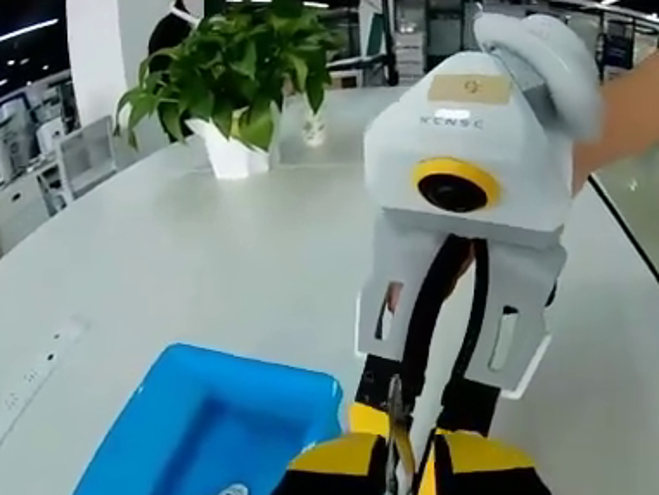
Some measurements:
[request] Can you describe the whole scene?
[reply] A pale tabletop in an indoor workspace holds an open blue container and a green plant in a white pot. On the right, a person's arm reaches in by a white gripper device with a yellow-ringed lens, and yellow and black gripper tips appear at the bottom edge. Chairs and other office furnishings are visible in the background.
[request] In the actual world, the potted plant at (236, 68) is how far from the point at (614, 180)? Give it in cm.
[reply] 313 centimeters
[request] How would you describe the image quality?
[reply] Bright but somewhat soft and blurry.
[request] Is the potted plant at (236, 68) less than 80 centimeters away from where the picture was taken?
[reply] yes
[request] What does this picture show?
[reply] A hand-held white gripper device with black and yellow fingers is being used over a pale table that also holds a blue container and a leafy green plant.
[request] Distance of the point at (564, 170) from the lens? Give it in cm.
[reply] 10 centimeters
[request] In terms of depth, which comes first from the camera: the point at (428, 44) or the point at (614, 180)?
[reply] the point at (614, 180)
